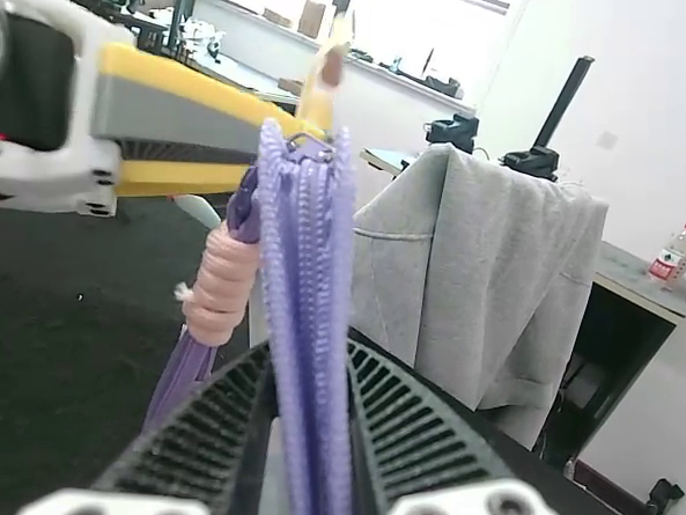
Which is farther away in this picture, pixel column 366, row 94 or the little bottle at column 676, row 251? Pixel column 366, row 94.
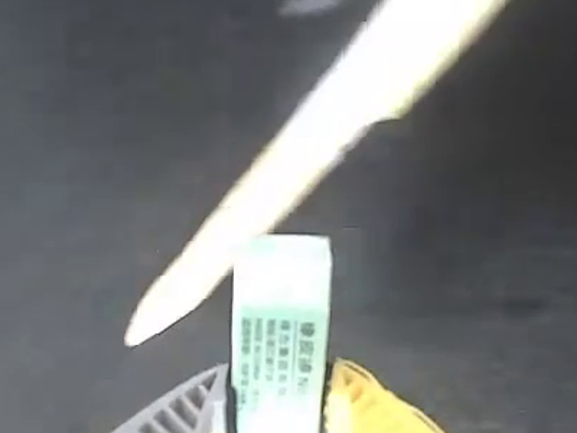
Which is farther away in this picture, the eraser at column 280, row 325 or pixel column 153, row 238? Pixel column 153, row 238.
